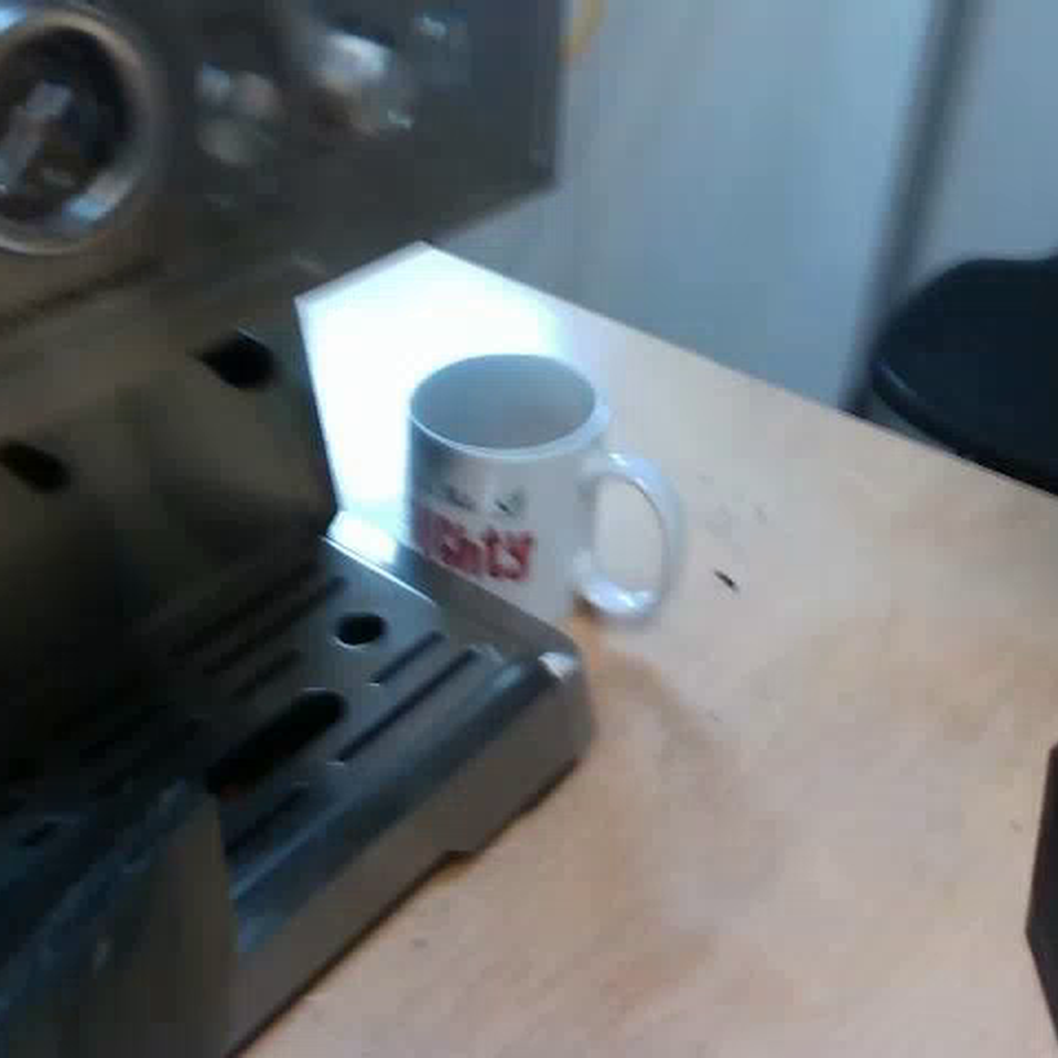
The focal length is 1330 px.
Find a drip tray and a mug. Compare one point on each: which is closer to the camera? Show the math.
Drip tray: pixel (419, 704), depth: about 44.2 cm
Mug: pixel (508, 486), depth: about 50.3 cm
Compare the depths: 44.2 < 50.3
Closer: drip tray
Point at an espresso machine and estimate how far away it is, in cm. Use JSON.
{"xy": [133, 243], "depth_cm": 26.5}
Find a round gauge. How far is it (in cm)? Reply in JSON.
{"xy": [40, 120], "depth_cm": 24.1}
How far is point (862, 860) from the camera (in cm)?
47.5
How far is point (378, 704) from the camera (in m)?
0.441
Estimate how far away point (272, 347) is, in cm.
37.4
